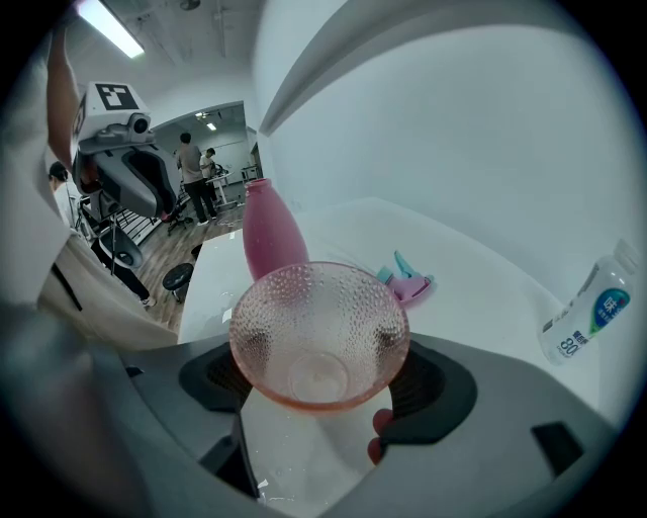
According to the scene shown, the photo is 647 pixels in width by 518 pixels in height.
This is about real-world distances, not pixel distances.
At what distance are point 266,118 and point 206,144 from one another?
11.592ft

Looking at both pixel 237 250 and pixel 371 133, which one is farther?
pixel 371 133

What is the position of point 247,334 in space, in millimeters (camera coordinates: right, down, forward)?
(-36, 38, 65)

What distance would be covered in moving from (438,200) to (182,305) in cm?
193.4

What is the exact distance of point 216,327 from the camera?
0.564 feet

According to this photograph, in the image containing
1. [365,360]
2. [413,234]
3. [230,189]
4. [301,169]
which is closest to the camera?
[365,360]

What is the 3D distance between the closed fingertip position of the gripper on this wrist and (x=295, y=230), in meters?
0.115

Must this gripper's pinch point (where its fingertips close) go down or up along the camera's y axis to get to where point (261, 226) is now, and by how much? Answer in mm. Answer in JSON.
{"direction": "up", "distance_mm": 84}

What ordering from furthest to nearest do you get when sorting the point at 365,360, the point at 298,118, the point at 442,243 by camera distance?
the point at 298,118, the point at 442,243, the point at 365,360

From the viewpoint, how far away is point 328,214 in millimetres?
436

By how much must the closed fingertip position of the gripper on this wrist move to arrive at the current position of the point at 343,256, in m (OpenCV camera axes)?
(0.046, -0.053, 0.165)

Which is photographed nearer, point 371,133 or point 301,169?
point 371,133

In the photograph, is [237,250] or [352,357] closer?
[352,357]

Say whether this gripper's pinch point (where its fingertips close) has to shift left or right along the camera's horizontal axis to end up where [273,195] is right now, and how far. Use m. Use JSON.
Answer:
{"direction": "left", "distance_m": 0.044}

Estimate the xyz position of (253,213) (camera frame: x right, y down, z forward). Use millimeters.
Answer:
(-69, -43, 147)

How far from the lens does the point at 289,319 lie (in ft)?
0.286

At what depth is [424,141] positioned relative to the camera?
0.336 m

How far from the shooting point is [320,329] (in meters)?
0.092

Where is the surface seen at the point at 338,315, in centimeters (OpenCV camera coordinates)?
(1.0, 3.6, 9.0)

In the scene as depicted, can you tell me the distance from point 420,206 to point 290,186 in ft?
6.153

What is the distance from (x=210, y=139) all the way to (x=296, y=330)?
19.090 feet

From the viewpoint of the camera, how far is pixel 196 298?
21.1cm

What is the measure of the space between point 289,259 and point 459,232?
42.7 centimetres

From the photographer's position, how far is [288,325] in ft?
0.285

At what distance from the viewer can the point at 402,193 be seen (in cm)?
48.3

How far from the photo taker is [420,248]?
272 mm

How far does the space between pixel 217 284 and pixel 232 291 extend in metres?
0.041
